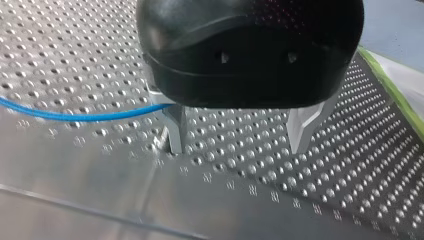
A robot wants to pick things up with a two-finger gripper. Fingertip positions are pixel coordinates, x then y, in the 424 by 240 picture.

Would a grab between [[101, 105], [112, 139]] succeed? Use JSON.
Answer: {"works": true}

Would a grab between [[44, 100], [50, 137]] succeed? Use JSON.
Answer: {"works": false, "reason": "slips"}

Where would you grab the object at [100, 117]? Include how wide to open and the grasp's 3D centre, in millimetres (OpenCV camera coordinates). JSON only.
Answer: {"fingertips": [[99, 110], [105, 133]], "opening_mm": 29, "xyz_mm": [-91, -4, 246]}

